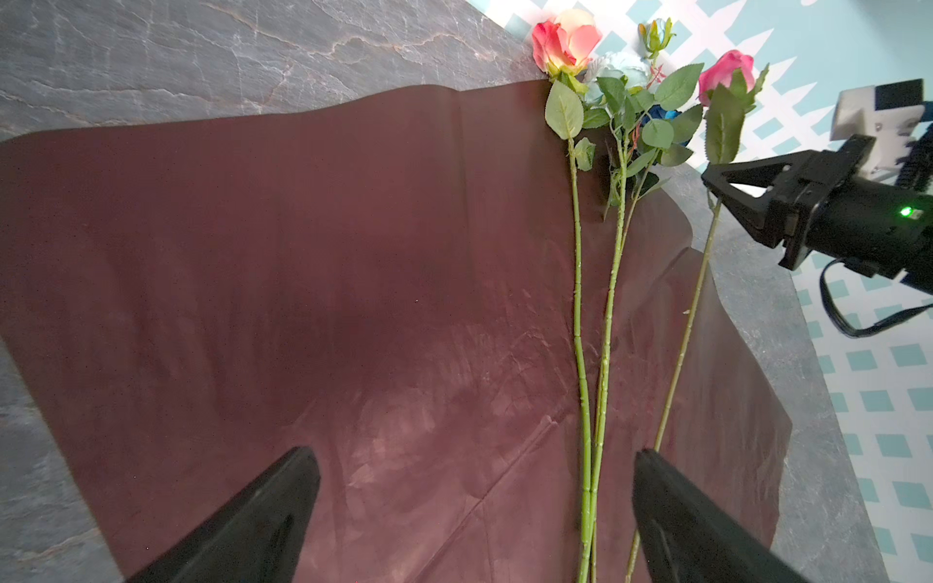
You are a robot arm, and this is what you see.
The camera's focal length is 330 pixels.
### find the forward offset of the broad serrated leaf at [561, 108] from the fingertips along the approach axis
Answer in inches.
13.3 in

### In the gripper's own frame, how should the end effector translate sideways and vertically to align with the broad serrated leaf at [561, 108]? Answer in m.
right by 0.103 m, up by 0.086 m

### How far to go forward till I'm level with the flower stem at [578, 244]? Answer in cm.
24.6 cm

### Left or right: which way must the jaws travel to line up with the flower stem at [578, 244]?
right

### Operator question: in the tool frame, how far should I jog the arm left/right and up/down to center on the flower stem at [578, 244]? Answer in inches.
right by 4.3 in, down by 1.1 in

